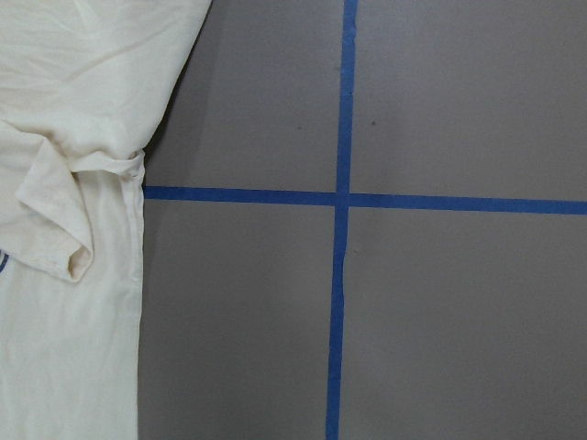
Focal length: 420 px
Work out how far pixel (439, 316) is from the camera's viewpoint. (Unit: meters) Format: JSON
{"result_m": 0.314}
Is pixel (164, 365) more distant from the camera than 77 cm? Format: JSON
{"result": false}
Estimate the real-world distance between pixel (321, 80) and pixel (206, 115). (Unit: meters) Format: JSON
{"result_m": 0.089}
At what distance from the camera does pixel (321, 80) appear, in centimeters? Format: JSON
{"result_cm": 31.3}
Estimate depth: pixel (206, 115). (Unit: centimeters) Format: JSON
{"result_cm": 31.5}
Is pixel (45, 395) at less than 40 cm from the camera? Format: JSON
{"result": true}
